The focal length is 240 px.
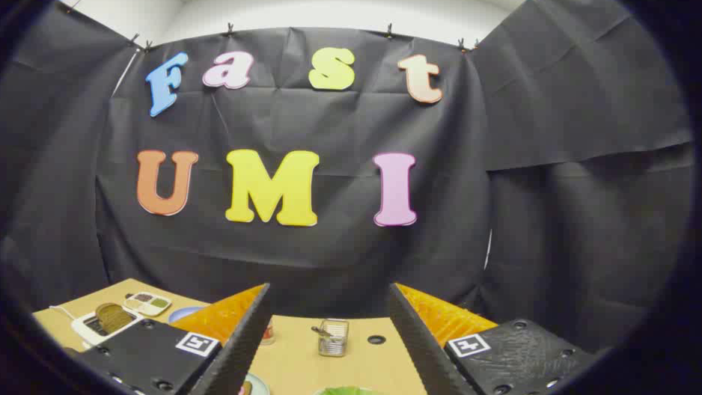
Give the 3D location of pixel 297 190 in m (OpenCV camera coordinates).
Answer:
(-0.196, -0.029, 0.873)

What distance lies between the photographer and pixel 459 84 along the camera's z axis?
88.2cm

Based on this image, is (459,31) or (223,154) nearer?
(223,154)

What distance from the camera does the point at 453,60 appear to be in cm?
88.9

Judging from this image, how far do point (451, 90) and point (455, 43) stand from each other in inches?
15.11

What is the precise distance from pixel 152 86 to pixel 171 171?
1.803 ft

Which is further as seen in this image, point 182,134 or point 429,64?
point 429,64

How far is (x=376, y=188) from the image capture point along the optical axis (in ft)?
2.922

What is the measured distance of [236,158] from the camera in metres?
0.840

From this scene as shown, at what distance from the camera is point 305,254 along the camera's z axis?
2.846 ft

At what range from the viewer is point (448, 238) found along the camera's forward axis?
0.906m

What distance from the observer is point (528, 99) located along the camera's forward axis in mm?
622

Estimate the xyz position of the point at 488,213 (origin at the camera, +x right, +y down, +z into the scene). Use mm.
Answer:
(570, 87, 882)

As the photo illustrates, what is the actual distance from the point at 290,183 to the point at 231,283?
528 mm

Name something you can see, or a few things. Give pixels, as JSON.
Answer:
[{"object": "bread", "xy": [246, 391]}, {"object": "brown slice", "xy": [113, 316]}, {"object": "small metal wire holder", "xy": [337, 338]}, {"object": "table", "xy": [300, 362]}, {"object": "sectioned dish", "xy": [148, 303]}]

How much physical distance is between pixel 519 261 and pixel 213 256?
3.826ft

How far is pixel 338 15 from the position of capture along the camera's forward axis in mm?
857
